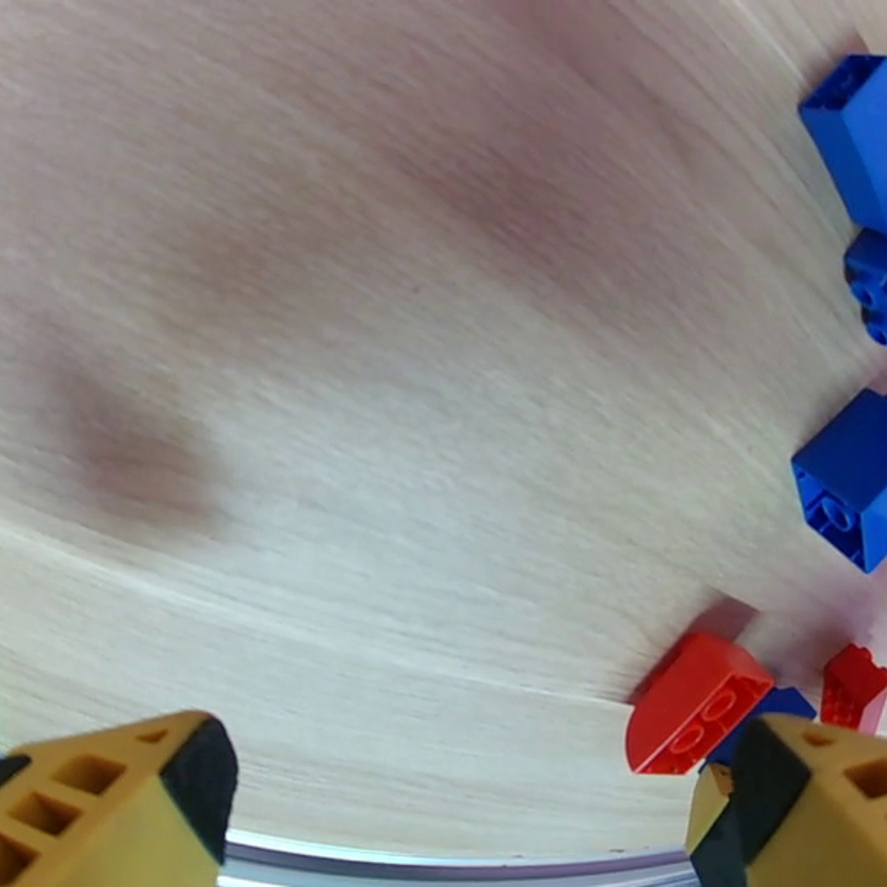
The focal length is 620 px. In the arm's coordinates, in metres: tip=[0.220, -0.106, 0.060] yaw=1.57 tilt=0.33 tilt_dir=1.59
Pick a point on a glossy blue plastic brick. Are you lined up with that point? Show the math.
Glossy blue plastic brick: pixel (861, 121)
Spot straight below the gripper: (408, 566)
Error right in the image ≈ 0.103 m
Error up in the image ≈ 0.107 m
Image right, in the arm's axes = (cos(yaw), sin(yaw)) = (cos(1.57), sin(1.57)) = (0.001, 1.000)
Image up, in the arm's axes = (-sin(yaw), cos(yaw)) = (-1.000, 0.001)
Move = error right × image right + error up × image up = 0.103 × (0.001, 1.000) + 0.107 × (-1.000, 0.001) = (-0.107, 0.103) m
Target = tip + move = (0.220, -0.106) + (-0.107, 0.103) = (0.113, -0.003) m
Length of the move = √((-0.107)² + 0.103²) = 0.149 m
Lined up (within 0.02 m)? 0.149 ≥ 0.02, so no
